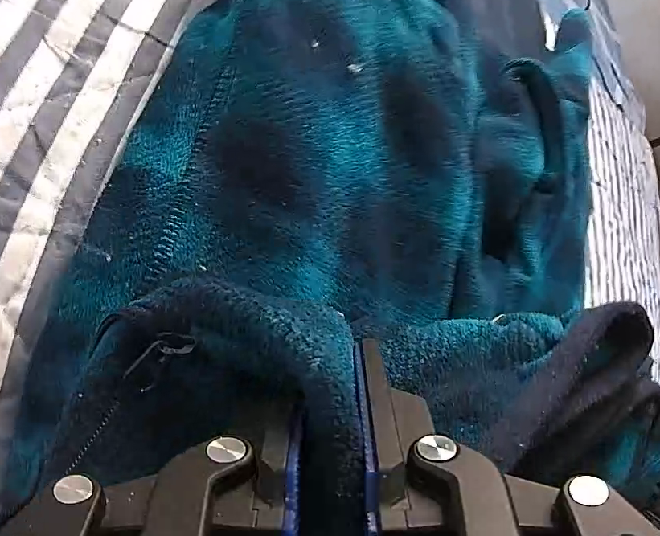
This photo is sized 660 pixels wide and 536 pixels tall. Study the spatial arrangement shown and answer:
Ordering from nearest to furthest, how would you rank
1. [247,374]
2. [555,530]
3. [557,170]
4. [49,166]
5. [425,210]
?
[555,530], [247,374], [49,166], [425,210], [557,170]

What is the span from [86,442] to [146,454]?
0.015 m

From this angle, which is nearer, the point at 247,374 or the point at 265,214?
the point at 247,374

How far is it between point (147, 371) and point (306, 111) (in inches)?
3.81

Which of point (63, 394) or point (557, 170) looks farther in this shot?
point (557, 170)

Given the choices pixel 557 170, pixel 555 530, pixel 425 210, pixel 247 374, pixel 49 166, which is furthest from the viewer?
pixel 557 170

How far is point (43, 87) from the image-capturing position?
0.149m

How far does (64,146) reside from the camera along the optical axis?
0.152 m

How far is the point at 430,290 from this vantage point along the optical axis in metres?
0.182

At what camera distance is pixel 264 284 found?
0.146 m

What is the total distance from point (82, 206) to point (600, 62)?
0.745 m

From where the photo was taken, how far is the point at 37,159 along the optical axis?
0.474ft

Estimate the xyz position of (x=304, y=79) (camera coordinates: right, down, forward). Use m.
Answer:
(-0.009, -0.063, 0.159)

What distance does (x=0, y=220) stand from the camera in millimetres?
133

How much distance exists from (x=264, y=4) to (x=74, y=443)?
0.154 m

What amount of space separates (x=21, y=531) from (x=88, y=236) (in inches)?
3.84

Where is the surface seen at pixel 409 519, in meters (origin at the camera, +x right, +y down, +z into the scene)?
(0.013, 0.040, 0.071)

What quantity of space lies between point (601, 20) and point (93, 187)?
3.134 ft

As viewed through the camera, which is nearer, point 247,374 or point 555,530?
point 555,530

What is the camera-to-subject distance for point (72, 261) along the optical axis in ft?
0.482

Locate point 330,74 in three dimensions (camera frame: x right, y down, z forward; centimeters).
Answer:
(0.0, -6.7, 16.4)

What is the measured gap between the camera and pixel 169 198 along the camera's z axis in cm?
14.0

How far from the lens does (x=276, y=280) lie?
0.148 m
